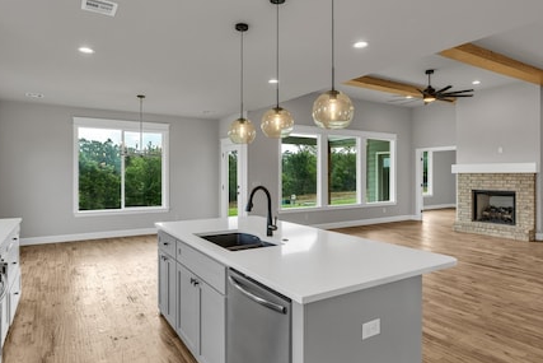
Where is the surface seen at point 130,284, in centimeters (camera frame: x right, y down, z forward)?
(-172, 125, 458)

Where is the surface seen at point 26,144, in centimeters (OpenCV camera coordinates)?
(-447, -67, 680)

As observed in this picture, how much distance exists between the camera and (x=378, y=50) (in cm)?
405

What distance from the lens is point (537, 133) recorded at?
7.10 metres

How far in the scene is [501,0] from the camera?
2869 mm

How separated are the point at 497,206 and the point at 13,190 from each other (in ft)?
31.2

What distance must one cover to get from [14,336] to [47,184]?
458cm

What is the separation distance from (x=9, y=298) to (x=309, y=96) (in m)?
7.05

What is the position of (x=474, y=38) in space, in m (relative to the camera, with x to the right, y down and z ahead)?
(1.99, -1.39, 3.69)

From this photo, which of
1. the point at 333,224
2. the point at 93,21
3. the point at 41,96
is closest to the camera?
the point at 93,21

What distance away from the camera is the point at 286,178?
859cm

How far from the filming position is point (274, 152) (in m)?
8.18

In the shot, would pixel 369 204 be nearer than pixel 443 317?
No

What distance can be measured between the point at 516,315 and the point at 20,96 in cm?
750

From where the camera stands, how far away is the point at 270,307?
5.75 ft

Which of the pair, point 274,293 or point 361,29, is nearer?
point 274,293

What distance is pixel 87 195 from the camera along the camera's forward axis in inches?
295

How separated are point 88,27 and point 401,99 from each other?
7518 millimetres

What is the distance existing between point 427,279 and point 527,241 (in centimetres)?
375

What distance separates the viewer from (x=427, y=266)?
1924mm

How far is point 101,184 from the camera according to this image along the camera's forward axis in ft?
25.1

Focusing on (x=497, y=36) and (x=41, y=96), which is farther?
(x=41, y=96)

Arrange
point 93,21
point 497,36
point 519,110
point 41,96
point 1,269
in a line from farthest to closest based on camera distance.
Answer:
point 519,110
point 41,96
point 497,36
point 93,21
point 1,269
